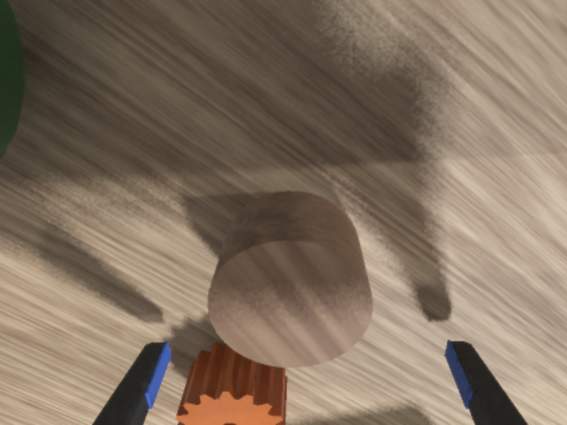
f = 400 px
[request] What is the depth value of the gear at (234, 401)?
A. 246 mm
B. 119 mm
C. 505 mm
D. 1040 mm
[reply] B.
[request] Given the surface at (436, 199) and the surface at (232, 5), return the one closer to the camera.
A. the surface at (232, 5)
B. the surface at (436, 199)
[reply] A.
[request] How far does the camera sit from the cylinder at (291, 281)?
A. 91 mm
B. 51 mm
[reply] A.
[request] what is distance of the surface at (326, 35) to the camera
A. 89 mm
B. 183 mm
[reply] A.
